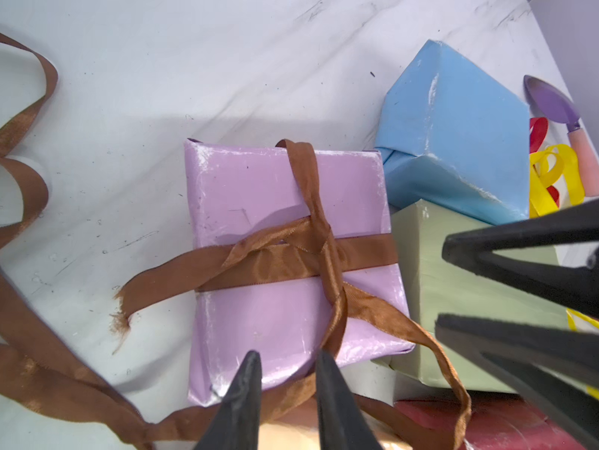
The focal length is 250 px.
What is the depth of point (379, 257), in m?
0.170
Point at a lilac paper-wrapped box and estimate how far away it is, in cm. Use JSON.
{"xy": [242, 189], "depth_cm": 15.0}
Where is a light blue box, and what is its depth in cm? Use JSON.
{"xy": [452, 136], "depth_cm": 22.0}
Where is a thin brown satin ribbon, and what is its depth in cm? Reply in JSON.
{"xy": [30, 369], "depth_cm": 16.1}
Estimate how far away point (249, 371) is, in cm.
8.2
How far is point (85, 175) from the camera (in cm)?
19.7
